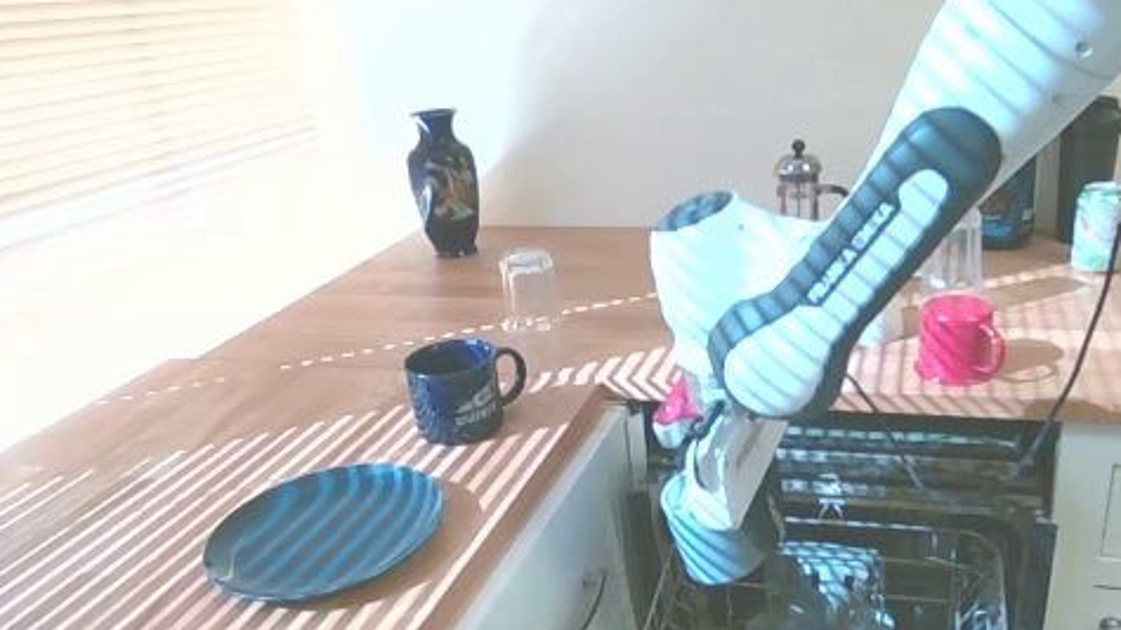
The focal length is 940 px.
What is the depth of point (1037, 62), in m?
0.538
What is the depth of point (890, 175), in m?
0.567
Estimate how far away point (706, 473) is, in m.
0.766
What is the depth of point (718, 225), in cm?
71.7
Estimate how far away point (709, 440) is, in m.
0.774
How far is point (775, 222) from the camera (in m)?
0.728
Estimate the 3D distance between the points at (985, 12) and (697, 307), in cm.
30.1
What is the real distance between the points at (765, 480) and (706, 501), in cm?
10.5
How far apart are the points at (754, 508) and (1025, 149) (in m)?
0.434
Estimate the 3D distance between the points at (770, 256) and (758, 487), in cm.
23.7
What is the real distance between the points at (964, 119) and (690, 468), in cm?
35.7
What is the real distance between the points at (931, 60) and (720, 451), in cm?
34.4
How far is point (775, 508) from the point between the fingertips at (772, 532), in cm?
3.8
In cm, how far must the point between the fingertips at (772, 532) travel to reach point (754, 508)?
4.8
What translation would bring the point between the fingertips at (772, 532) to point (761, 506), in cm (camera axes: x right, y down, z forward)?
-1.6, -3.2, -3.9
